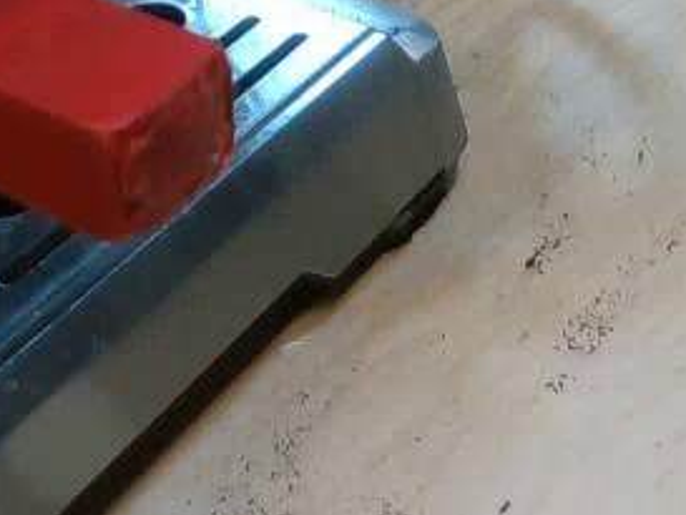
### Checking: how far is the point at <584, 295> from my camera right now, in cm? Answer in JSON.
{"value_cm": 41.2}

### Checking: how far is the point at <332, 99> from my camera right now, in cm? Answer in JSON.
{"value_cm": 39.1}

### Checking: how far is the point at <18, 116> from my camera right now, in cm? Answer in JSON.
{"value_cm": 16.2}

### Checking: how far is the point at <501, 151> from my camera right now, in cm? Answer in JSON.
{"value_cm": 46.0}

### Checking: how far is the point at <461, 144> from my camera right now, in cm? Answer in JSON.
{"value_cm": 43.6}

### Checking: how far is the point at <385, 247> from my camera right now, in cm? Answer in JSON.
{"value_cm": 42.7}

